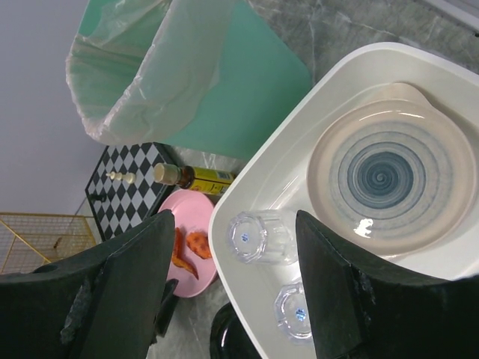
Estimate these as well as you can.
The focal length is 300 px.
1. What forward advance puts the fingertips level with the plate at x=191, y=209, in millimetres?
roughly 237 mm
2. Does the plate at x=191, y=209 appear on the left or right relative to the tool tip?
left
